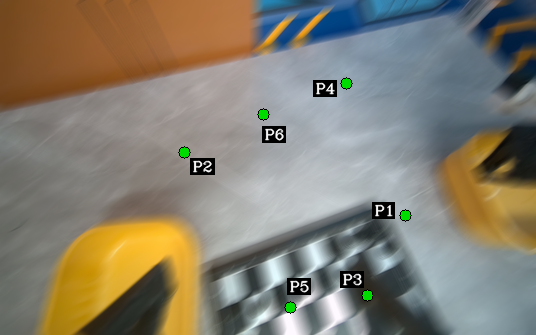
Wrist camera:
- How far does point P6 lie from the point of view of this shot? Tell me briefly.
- Its depth is about 37.9 cm.
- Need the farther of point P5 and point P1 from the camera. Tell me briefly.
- Point P1 lies farther out.
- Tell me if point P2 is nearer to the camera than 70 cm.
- Yes
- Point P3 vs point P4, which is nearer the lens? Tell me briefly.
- It looks like point P3 is nearer.
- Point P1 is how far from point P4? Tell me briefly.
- 26.8 cm or so.
